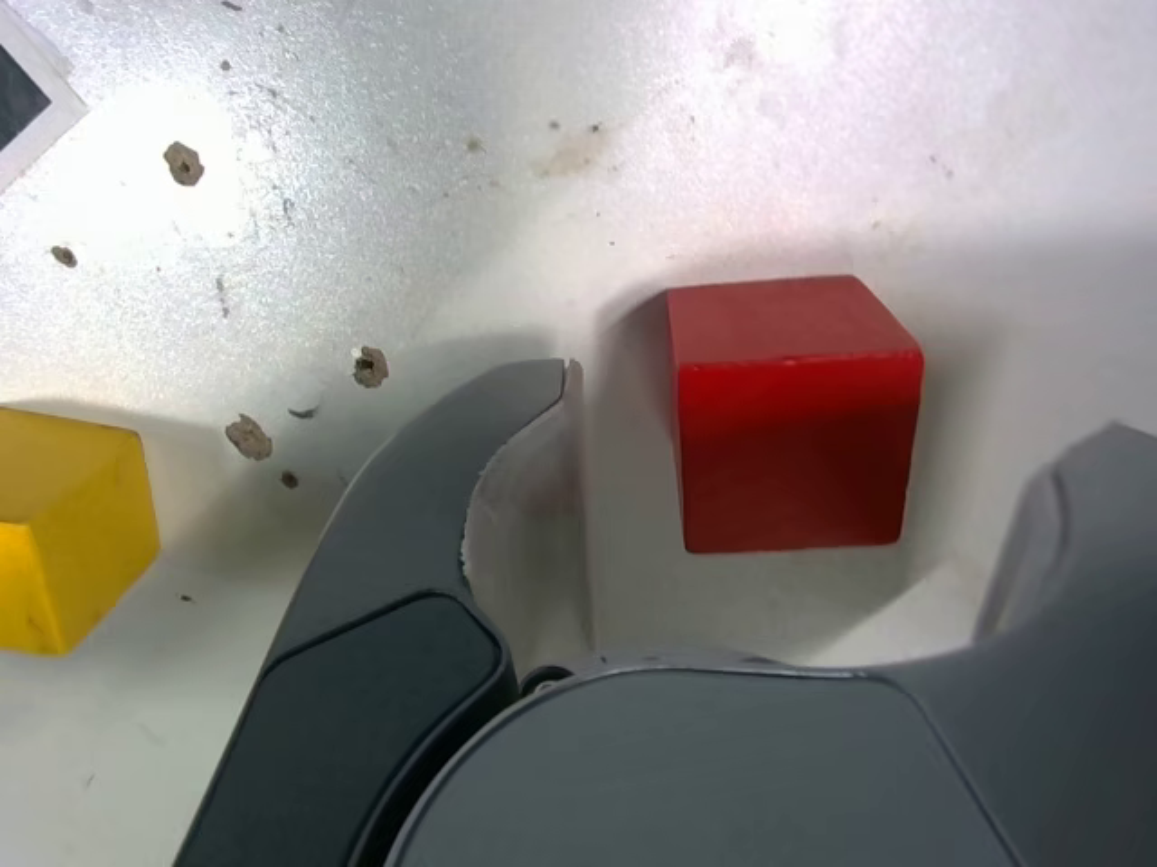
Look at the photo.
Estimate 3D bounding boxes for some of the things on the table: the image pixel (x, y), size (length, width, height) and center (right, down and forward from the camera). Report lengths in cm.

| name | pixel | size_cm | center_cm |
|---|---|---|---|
| red cube | [798, 400] | [3.9, 3.6, 4.5] | [3.7, -0.7, 13.7] |

